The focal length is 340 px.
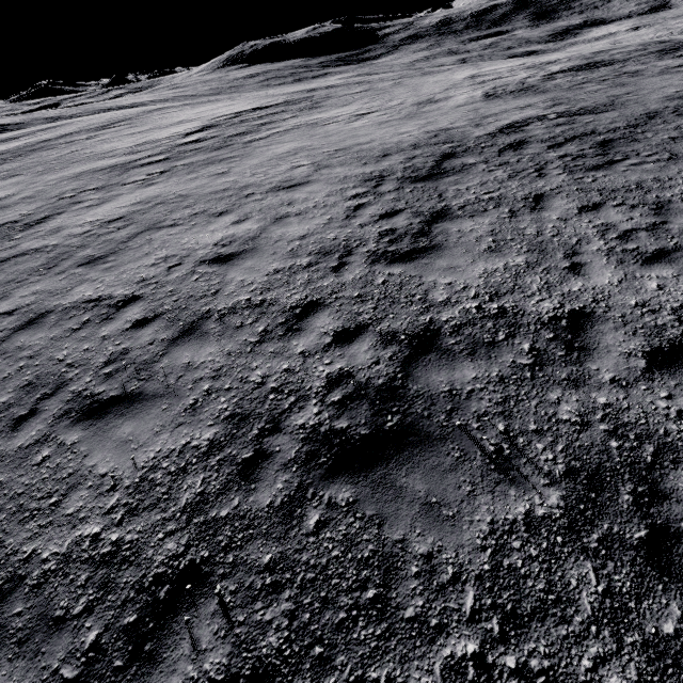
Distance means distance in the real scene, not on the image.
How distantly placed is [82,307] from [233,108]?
29559 mm

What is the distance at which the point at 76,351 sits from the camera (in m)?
6.36

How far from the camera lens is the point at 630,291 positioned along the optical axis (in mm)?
5074

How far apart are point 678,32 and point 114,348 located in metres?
128

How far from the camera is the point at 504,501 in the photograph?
3.52 metres

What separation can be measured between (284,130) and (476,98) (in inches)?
386

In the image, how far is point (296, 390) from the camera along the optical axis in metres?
4.86

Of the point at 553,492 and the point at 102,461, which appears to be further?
the point at 102,461

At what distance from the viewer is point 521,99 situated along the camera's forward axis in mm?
15008

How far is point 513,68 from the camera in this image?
2400 centimetres

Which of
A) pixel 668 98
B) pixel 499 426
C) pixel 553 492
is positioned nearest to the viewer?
pixel 553 492

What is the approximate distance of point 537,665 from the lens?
2723 millimetres

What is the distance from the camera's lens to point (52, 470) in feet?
15.3

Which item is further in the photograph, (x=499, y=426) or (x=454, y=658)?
(x=499, y=426)

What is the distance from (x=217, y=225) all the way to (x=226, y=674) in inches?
362

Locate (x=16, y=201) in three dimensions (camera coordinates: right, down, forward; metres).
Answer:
(-15.48, -6.68, 16.27)

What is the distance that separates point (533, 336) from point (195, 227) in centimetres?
885

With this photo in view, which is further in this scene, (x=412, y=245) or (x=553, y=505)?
(x=412, y=245)

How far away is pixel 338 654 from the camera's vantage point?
295 cm

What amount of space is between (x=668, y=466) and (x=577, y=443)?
2.58ft

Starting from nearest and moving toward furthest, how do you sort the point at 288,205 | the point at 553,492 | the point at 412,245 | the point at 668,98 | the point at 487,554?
the point at 487,554
the point at 553,492
the point at 412,245
the point at 288,205
the point at 668,98

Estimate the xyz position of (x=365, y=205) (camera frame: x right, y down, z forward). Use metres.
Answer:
(0.62, -3.50, 8.79)

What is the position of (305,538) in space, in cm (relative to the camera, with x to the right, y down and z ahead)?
(-37, 206, 357)
